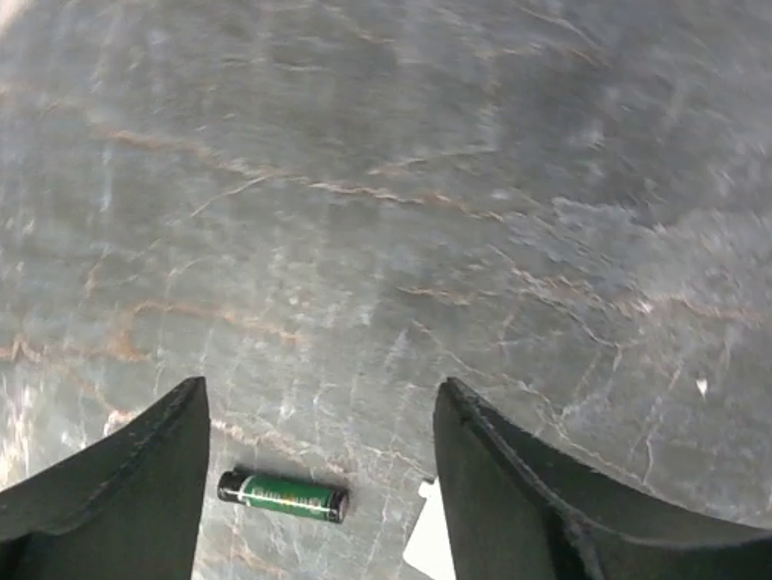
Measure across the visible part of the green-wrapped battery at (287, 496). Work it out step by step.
Real size ≈ 4.5 cm
Edges: (219, 484), (347, 507)
Apparent size = √((347 − 219)² + (507 − 484)²) = 130 px
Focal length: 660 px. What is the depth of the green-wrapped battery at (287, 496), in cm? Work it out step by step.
Depth = focal length × real size / apparent size = 660 × 4.5 / 130 = 22.8 cm
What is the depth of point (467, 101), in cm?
17.7
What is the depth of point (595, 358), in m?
0.18
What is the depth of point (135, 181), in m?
0.22
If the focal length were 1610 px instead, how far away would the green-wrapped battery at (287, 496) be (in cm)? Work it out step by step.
Depth = focal length × real size / apparent size = 1610 × 4.5 / 130 = 55.7 cm
